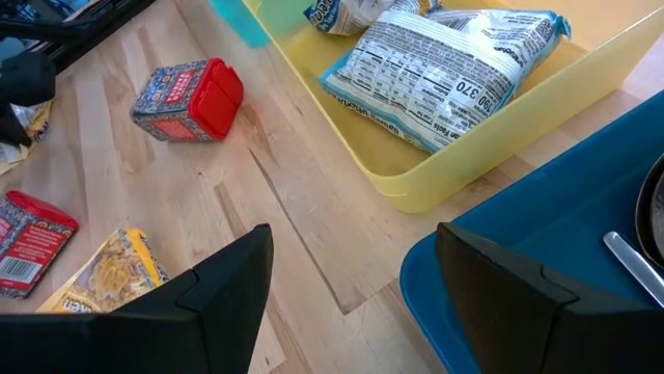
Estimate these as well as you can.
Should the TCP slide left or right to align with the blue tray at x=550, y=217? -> right
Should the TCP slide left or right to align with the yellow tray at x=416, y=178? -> right
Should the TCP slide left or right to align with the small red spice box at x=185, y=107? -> left
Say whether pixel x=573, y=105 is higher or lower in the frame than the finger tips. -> higher
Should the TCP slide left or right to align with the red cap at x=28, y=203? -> left
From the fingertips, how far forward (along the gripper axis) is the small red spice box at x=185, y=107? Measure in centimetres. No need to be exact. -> ~19 cm
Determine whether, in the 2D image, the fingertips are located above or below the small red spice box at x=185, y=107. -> below
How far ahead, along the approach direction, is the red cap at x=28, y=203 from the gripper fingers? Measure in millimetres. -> ~185 mm
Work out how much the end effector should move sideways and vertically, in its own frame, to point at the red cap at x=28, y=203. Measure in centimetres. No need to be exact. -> left: 29 cm, then down: 7 cm
